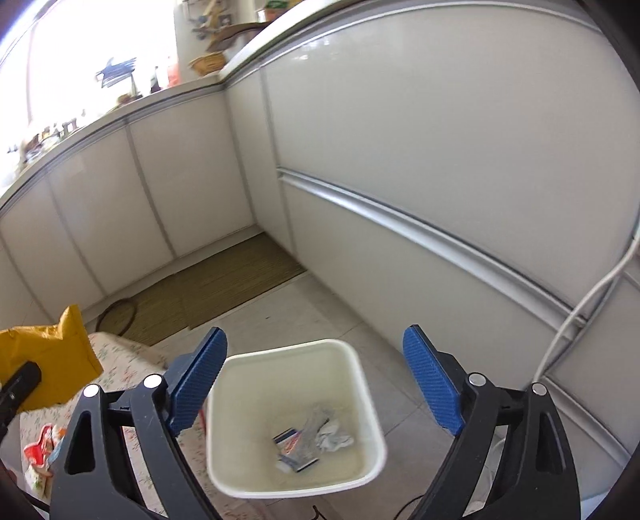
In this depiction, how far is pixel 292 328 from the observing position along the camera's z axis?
71.0 cm

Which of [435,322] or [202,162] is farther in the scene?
[202,162]

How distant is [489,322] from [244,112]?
2.743ft

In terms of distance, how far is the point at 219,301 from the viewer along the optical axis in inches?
32.85

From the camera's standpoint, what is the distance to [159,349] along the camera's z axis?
0.679 m

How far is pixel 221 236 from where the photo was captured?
1032mm

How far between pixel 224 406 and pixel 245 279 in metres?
0.637

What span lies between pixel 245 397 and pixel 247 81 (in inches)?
30.72

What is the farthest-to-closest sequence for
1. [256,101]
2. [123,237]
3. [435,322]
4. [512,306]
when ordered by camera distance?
[123,237], [256,101], [435,322], [512,306]

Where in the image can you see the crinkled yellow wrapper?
(48, 360)

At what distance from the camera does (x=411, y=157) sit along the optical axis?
0.280m

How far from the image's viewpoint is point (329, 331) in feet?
2.255

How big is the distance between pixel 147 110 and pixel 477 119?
0.970 metres

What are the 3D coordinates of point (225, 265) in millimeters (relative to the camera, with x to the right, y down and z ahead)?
(-386, 2, 1005)

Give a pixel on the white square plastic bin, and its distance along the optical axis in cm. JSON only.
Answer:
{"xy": [296, 416], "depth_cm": 44.7}

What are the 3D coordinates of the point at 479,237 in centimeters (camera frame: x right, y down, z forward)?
(19.4, -3.3, 24.3)

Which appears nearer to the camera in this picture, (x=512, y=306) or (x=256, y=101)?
(x=512, y=306)

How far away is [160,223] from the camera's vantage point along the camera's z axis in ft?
2.752

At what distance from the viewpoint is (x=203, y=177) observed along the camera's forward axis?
2.824ft
